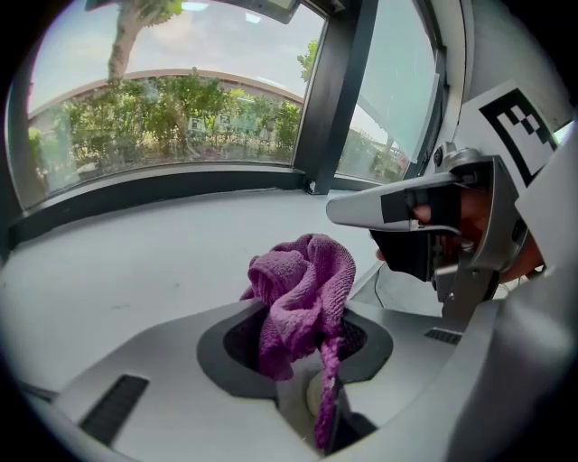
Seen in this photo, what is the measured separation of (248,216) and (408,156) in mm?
1760

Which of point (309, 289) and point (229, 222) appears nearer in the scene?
point (309, 289)

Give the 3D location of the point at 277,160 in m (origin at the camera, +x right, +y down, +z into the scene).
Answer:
(-0.041, -0.223, 0.402)

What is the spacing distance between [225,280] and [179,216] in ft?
0.49

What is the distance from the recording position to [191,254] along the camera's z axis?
14.4 centimetres

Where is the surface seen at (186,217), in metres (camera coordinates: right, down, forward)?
(-0.172, -0.021, 0.192)

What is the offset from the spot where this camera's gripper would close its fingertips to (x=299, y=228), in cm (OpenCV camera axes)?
(0.7, -5.6, 13.2)

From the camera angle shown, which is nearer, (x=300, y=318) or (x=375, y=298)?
(x=300, y=318)

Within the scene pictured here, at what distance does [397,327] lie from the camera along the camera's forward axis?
0.165 ft

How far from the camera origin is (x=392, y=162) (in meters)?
0.92

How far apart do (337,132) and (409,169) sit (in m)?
1.62

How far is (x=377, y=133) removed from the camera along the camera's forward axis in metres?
0.60

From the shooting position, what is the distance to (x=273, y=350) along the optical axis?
6.9cm

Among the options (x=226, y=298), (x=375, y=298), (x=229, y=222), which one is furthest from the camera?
(x=375, y=298)

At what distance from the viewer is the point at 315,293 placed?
0.08 meters

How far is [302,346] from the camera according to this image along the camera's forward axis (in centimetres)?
6.7

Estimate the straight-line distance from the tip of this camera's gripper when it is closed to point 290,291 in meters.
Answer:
0.04

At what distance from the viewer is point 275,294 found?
0.08 meters

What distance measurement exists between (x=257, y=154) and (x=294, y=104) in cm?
19.3

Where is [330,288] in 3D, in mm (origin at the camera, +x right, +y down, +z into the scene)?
(26, 38, 82)

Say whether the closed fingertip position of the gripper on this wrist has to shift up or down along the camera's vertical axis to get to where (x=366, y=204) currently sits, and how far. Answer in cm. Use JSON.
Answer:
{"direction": "up", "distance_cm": 7.3}

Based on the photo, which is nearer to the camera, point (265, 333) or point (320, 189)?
point (265, 333)

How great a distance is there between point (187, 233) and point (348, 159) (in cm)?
70.1

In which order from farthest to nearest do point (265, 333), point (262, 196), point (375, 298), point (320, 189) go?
point (375, 298) > point (320, 189) > point (262, 196) > point (265, 333)

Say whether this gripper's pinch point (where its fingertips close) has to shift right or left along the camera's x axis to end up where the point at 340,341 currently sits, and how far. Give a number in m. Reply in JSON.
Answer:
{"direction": "right", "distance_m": 0.022}

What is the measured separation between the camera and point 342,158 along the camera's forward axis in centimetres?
57.1

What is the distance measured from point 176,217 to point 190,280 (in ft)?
0.43
